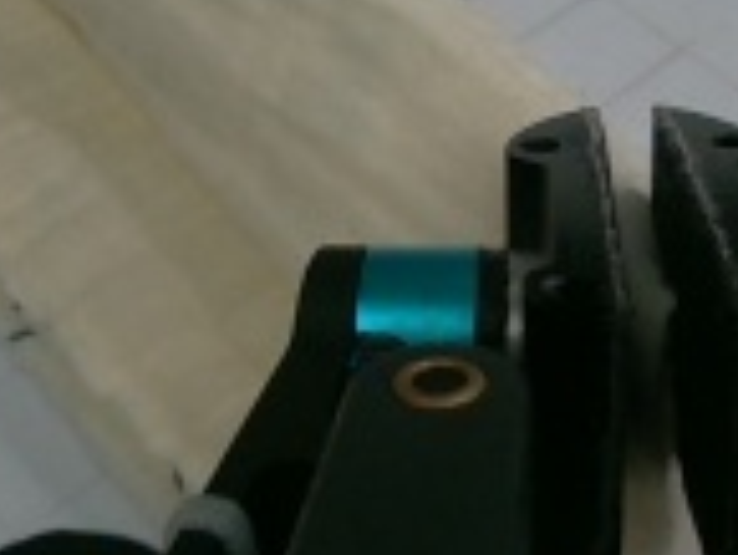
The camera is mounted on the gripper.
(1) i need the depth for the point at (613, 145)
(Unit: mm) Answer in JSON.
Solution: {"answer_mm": 149}
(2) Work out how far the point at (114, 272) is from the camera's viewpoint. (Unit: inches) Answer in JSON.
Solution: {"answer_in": 5.9}
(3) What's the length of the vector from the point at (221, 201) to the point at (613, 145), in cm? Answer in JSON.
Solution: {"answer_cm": 5.3}
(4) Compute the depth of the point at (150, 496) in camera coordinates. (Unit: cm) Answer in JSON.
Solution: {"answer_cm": 12.7}
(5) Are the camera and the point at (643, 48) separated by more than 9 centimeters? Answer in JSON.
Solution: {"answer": true}
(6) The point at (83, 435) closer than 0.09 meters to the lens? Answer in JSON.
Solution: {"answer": false}
